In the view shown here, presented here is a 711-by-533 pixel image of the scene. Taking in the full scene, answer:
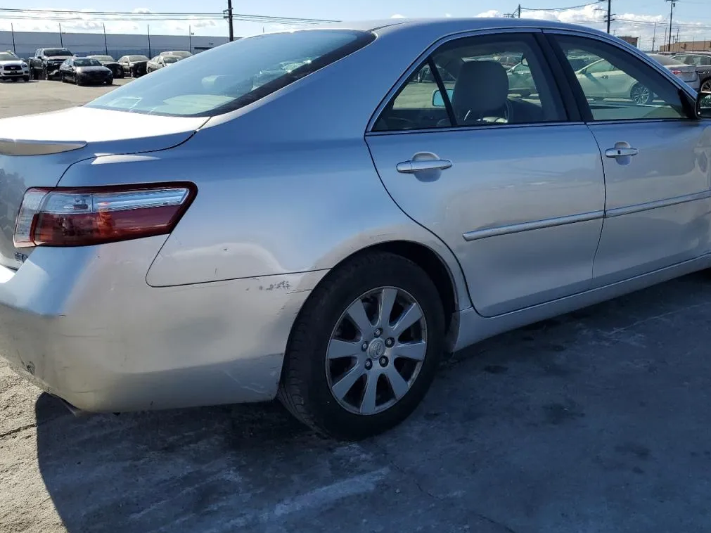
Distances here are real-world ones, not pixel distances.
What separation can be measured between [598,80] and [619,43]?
0.28 m

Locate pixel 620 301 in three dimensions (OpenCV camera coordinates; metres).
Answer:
(1.65, 0.22, 4.46)

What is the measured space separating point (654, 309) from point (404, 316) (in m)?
2.19

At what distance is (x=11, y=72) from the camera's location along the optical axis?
40.5 m

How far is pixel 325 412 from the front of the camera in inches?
106

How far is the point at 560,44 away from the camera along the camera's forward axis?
11.4 feet

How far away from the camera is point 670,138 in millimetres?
3770

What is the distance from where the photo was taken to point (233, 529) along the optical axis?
2.39 meters

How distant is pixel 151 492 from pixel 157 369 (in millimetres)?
542

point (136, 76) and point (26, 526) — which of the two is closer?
point (26, 526)

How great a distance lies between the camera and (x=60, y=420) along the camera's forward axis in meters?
3.11

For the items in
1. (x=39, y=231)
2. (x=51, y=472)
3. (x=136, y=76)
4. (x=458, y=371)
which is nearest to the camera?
(x=39, y=231)

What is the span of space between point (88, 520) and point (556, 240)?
7.21 ft

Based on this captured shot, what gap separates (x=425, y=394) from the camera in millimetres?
3082

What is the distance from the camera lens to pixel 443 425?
3.02 m

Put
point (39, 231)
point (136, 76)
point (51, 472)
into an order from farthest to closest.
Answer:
point (136, 76)
point (51, 472)
point (39, 231)

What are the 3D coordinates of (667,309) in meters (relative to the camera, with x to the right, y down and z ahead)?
(1.87, 0.26, 4.31)

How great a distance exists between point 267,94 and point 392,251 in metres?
0.75

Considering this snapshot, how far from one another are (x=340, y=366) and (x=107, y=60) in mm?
44517

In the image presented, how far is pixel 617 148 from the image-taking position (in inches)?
136

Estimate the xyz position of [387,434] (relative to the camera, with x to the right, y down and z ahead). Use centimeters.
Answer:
(13, 68, 295)

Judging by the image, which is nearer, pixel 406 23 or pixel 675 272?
pixel 406 23
